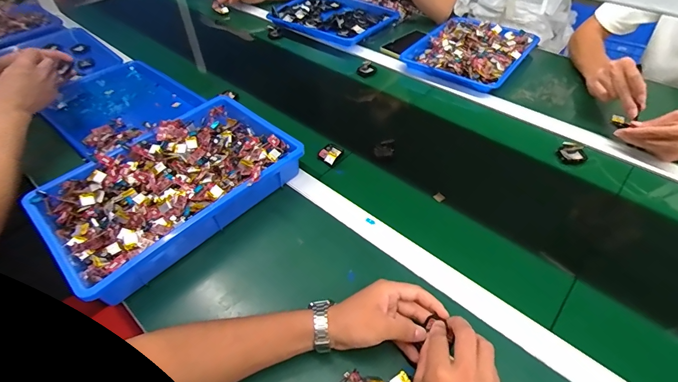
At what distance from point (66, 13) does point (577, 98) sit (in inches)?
61.71

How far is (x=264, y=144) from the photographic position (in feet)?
2.062

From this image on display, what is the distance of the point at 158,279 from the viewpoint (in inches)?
20.17

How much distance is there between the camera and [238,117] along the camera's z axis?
2.337ft

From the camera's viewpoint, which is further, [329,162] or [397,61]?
[397,61]

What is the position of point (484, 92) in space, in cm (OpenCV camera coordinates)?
(31.5, -21.2, 77.8)

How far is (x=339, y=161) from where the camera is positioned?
0.651 meters

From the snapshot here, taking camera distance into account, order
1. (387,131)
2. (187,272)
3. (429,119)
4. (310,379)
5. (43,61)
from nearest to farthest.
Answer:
1. (310,379)
2. (187,272)
3. (43,61)
4. (429,119)
5. (387,131)

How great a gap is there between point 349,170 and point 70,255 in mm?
432

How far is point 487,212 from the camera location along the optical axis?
4.258 ft

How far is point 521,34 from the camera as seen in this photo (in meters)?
0.914

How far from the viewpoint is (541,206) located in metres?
1.184

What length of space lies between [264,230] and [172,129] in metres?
0.256

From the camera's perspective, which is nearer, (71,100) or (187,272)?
(187,272)

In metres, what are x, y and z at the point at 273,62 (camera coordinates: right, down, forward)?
(-0.266, -0.522, 1.463)

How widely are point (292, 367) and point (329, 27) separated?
0.852 metres

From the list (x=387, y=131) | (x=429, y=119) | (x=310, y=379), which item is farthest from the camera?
(x=387, y=131)

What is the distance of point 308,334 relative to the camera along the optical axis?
1.310 ft

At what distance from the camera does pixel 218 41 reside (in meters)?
1.382

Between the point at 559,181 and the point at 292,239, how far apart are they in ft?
3.172

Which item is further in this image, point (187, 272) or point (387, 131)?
point (387, 131)

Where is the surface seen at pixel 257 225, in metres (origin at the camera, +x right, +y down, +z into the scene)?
(-0.128, 0.054, 0.566)

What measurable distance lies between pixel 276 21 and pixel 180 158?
58.4 centimetres
